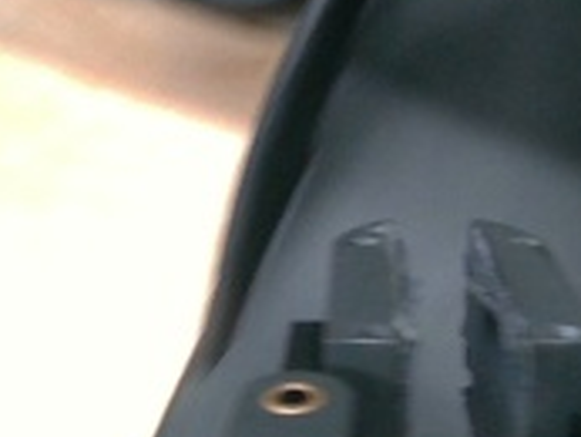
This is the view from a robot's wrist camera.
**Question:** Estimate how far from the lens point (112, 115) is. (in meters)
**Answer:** approximately 0.250 meters

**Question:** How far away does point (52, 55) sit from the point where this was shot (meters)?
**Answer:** approximately 0.276 meters

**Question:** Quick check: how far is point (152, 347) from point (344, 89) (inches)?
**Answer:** approximately 3.3 inches

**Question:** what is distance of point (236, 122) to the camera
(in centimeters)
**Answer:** approximately 23.2 centimeters

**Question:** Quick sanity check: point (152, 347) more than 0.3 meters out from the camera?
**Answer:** no

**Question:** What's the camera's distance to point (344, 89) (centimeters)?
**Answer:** approximately 18.4 centimeters

